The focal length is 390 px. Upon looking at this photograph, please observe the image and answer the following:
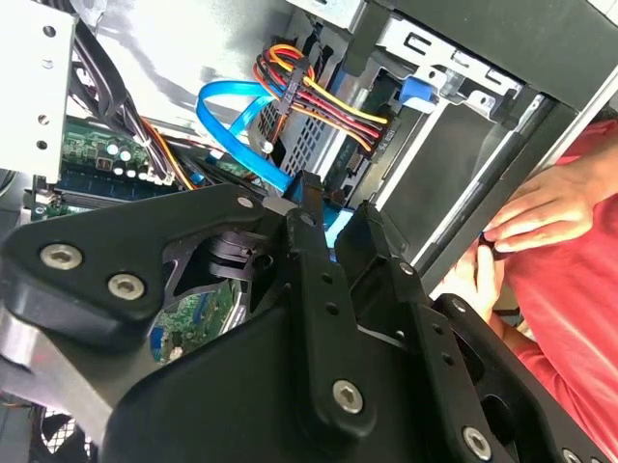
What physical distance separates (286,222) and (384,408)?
6.0cm

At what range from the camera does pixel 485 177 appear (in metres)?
0.210

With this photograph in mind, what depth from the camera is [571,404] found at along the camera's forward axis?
2.146 feet

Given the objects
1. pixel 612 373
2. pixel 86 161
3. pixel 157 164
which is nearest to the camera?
pixel 157 164

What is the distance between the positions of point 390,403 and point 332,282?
2.9cm

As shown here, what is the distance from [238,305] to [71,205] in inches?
6.25

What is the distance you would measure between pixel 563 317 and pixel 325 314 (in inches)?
29.41

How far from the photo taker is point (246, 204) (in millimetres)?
110

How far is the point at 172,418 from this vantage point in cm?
5.4

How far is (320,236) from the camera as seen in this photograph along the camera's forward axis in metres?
0.112

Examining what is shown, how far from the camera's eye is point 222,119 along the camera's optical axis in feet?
1.053

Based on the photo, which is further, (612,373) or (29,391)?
(612,373)

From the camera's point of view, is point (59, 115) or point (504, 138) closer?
point (59, 115)

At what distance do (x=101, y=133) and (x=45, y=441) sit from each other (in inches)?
9.94

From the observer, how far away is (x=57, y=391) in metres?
0.064

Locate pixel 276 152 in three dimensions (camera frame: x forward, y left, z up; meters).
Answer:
(0.263, 0.021, 0.053)

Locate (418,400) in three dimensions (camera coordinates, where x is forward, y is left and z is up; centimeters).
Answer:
(7.6, -2.2, -3.4)

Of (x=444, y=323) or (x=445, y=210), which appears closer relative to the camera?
(x=444, y=323)

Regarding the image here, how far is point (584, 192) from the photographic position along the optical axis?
0.445 meters

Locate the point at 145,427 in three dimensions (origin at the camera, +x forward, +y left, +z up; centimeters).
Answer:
(5.2, 2.2, -2.7)

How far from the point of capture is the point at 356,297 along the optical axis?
0.126 meters

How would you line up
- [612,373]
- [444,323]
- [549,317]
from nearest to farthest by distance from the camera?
[444,323] → [612,373] → [549,317]

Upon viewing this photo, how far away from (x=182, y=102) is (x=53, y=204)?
0.418 ft
